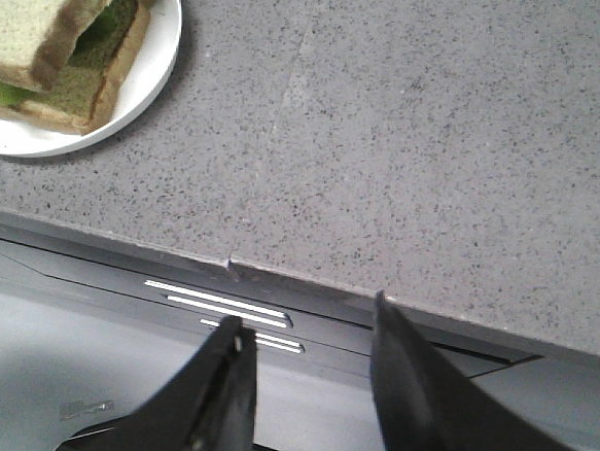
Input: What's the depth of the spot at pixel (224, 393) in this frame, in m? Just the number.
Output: 0.086
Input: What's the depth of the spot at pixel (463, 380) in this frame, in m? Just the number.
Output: 0.082
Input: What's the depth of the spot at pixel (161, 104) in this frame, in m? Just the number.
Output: 0.339
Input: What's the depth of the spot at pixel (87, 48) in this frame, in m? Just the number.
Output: 0.330
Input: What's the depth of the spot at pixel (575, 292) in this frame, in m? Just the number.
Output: 0.280
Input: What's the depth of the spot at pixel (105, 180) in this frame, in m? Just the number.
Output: 0.322
